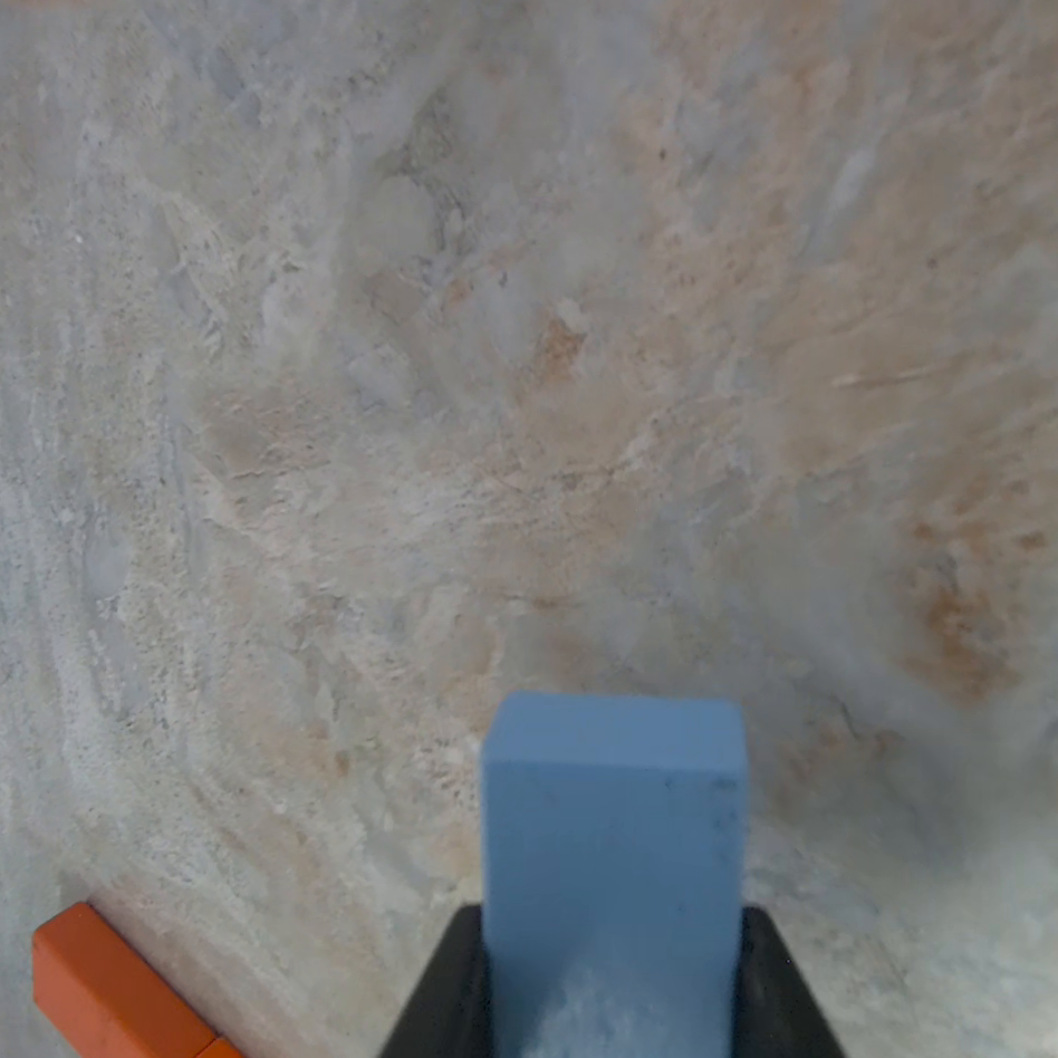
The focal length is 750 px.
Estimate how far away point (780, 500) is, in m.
0.099
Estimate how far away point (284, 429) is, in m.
0.140
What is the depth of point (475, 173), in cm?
11.0
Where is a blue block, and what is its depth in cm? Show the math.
Pixel: (612, 780)
Endpoints: (486, 942), (738, 942)
Size in pixels = 738 - 486 = 252 px
True size ≈ 2.9 cm
Distance from the camera = focal length * true size / size in pixels = 750 * 2.9 / 252 = 8.6 cm
